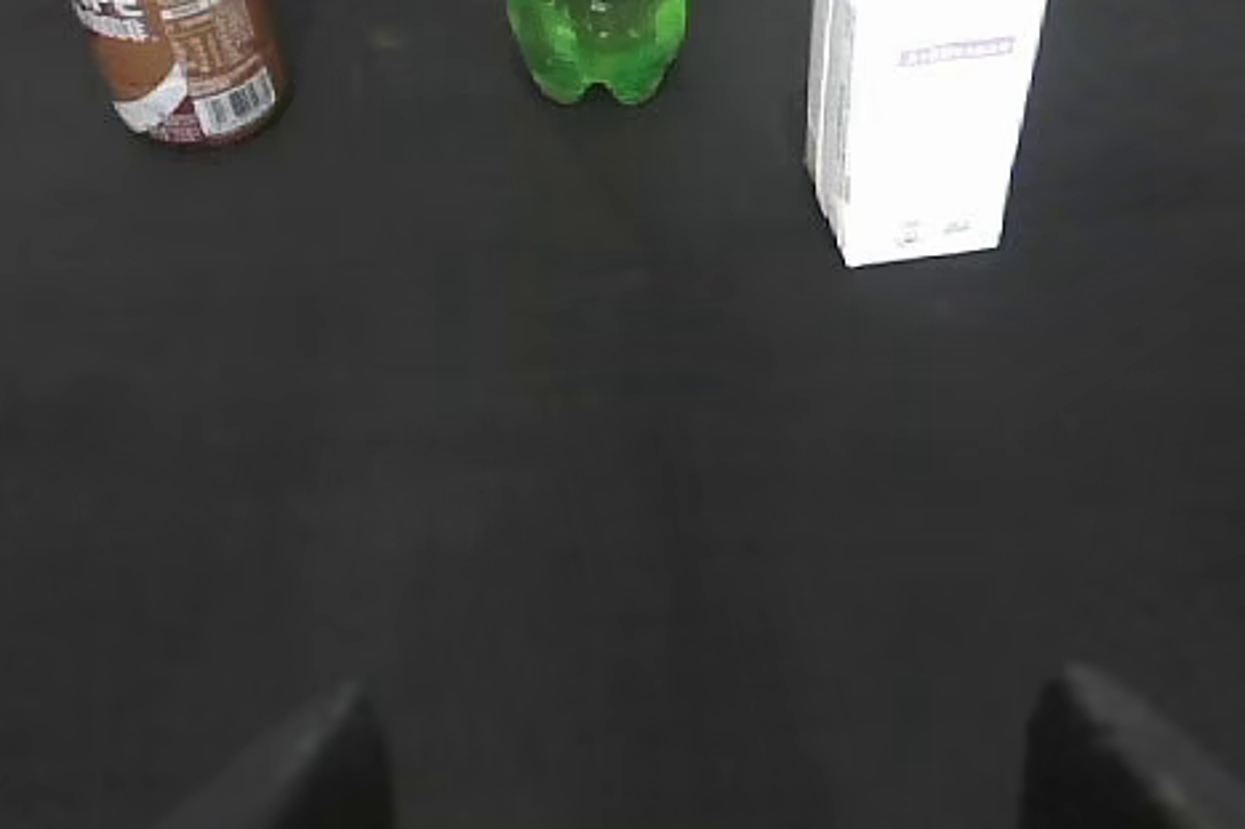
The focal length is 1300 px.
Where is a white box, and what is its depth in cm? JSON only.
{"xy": [923, 75], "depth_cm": 32.4}
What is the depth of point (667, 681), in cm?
29.3
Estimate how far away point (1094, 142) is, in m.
0.400
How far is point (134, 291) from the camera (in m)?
0.369
